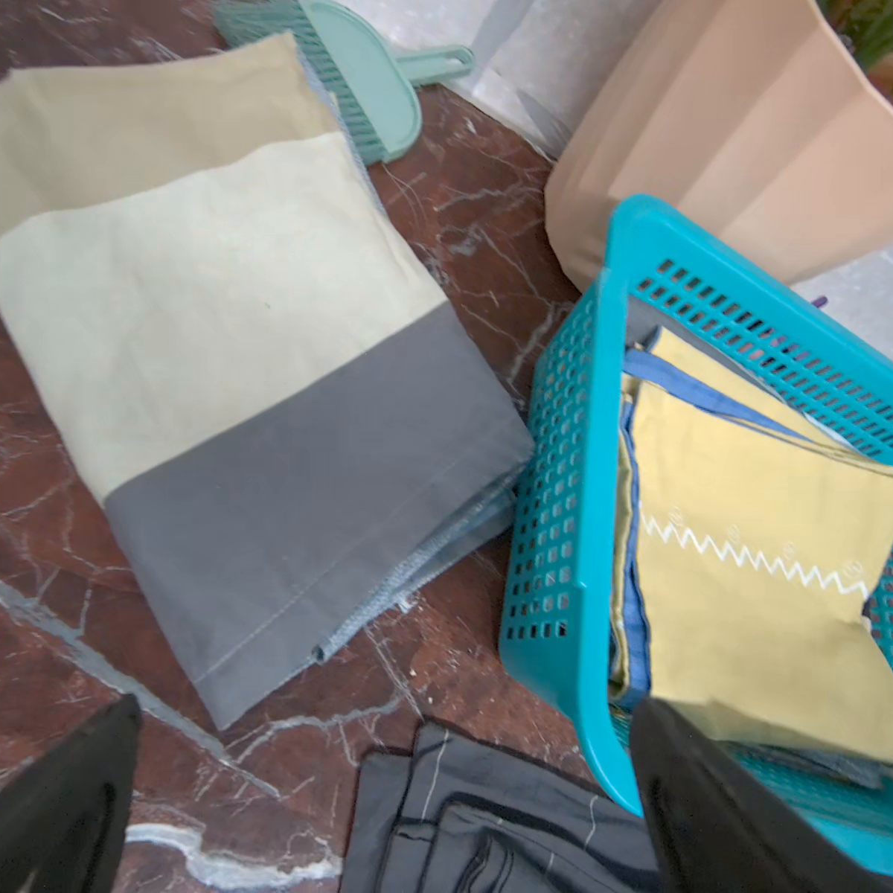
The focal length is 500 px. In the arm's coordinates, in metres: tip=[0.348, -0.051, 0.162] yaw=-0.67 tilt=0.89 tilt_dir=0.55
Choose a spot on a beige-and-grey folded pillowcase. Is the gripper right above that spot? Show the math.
Beige-and-grey folded pillowcase: pixel (210, 347)
Where the gripper would land: (263, 679)
Offset right in the image ≈ -0.035 m
Offset up in the image ≈ 0.134 m
Image right, in the arm's axes = (cos(yaw), sin(yaw)) = (cos(-0.67), sin(-0.67)) = (0.784, -0.621)
Image up, in the arm's axes = (-sin(yaw), cos(yaw)) = (0.621, 0.784)
Move = offset right · image right + offset up · image up = -0.035 · (0.784, -0.621) + 0.134 · (0.621, 0.784) = (0.056, 0.127) m
New position = tip + move = (0.348, -0.051) + (0.056, 0.127) = (0.404, 0.076) m
Length of the move = √(0.056² + 0.127²) = 0.139 m
Lined up (within 0.02 m)? 0.139 ≥ 0.02, so no
